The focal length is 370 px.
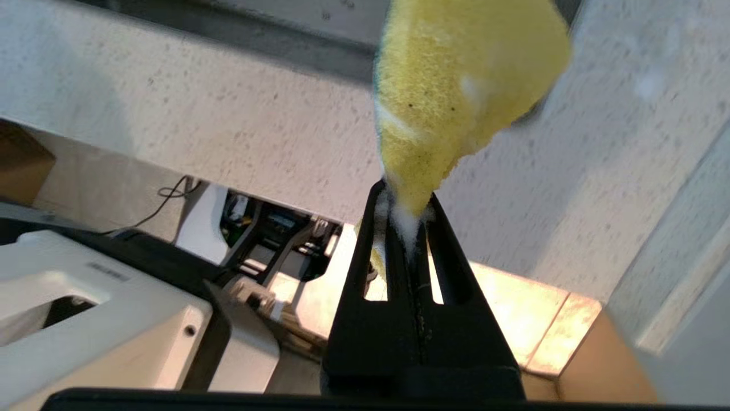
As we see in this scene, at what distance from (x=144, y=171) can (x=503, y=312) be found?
138.4 centimetres

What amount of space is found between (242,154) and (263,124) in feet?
0.098

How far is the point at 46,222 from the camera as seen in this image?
38.4cm

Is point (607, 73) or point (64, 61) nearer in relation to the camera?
point (607, 73)

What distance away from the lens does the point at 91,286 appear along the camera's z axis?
32.8cm

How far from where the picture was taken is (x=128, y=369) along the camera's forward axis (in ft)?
0.961

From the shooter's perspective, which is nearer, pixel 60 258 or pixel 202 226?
pixel 60 258

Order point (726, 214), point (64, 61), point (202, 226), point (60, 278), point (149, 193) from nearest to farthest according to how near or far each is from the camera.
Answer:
point (726, 214) < point (64, 61) < point (60, 278) < point (202, 226) < point (149, 193)

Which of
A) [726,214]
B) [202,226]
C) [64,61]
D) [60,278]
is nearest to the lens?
[726,214]

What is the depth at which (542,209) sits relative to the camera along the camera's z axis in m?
0.250

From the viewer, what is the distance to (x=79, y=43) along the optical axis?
10.35 inches

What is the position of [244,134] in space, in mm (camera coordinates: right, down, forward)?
(-88, -52, 270)

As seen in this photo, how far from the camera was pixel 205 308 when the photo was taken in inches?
14.50

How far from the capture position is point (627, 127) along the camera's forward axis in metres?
0.221

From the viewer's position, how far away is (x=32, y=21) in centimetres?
26.3

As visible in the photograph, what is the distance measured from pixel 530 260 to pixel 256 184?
211mm

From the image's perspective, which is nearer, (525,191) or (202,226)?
(525,191)

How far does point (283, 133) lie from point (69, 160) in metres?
1.526

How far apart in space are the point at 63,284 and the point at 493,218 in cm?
37.7

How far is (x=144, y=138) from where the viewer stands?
284mm

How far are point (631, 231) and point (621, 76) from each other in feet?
0.336

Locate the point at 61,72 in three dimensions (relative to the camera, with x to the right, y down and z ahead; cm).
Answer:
(-22.7, -10.0, 27.3)

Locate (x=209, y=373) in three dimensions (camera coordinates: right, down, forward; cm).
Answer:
(-15.3, 16.5, 36.0)
